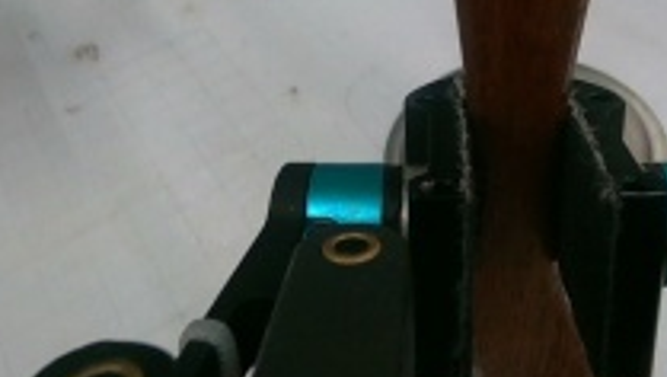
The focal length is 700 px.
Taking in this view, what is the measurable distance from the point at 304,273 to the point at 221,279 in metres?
0.287

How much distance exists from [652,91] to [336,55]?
0.191m

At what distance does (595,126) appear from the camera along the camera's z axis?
8.3 cm

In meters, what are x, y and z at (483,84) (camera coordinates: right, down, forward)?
(0.019, -0.013, 0.084)

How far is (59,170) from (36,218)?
1.30 inches

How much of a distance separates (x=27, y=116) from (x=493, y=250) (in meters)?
0.413

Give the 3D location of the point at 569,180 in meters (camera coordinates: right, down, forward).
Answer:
(0.030, -0.001, 0.086)

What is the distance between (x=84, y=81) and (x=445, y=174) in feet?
1.401

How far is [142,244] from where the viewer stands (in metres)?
0.368

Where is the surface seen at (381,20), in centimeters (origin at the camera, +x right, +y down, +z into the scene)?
(3.2, -11.0, 44.8)

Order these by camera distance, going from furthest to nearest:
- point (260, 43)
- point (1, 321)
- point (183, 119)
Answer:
point (260, 43) → point (183, 119) → point (1, 321)

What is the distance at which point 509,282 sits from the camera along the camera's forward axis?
99mm

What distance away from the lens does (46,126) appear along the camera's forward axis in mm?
442

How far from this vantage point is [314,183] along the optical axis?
0.086m

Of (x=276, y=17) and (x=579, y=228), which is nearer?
(x=579, y=228)

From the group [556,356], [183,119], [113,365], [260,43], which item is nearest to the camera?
[113,365]

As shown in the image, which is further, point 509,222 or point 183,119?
point 183,119

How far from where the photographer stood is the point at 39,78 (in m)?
0.474

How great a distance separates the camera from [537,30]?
0.249ft

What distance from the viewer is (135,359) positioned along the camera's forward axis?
2.35 inches

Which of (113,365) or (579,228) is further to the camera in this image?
(579,228)

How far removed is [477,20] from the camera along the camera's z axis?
0.257 feet

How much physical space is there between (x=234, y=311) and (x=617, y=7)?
0.411 meters
